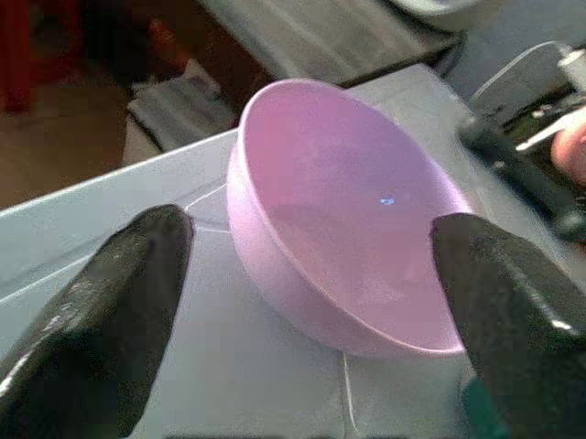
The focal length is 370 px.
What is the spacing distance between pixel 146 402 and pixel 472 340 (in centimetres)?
6.6

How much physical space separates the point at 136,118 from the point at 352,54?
595mm

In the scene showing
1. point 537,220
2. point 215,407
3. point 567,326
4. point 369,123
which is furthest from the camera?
point 537,220

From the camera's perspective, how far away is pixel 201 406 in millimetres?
136

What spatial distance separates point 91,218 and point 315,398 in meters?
0.12

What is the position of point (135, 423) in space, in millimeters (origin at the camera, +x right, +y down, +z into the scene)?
(-29, 38, 67)

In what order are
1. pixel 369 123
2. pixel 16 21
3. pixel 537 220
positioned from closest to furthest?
pixel 369 123
pixel 537 220
pixel 16 21

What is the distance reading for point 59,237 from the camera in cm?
14.6

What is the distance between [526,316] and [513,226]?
14.84 inches

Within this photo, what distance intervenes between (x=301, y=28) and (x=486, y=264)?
376 mm

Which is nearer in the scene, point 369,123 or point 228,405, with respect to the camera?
point 228,405

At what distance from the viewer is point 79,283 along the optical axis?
0.208 ft

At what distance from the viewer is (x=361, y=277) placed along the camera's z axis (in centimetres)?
20.4

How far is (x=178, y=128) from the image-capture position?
2.818ft

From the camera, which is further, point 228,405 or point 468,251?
point 228,405

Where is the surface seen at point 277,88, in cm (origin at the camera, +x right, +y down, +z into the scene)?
(-0.6, -5.3, 15.4)

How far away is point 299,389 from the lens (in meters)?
0.16

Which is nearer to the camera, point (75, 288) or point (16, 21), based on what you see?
point (75, 288)

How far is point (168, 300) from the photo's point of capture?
0.257 feet

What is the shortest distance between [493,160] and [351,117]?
0.31m

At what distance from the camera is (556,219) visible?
42.6cm

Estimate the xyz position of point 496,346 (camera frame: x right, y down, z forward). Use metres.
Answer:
(0.038, 0.025, 0.069)

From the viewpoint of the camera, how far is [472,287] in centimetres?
7.7
